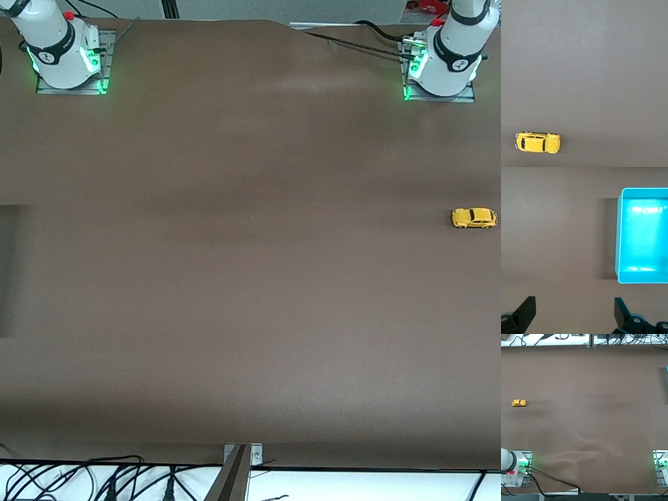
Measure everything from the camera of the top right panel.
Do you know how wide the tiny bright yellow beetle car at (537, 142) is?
4.6 centimeters

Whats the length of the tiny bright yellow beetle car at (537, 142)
11.1 centimeters

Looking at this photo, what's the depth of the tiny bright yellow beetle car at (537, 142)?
59.1 centimeters

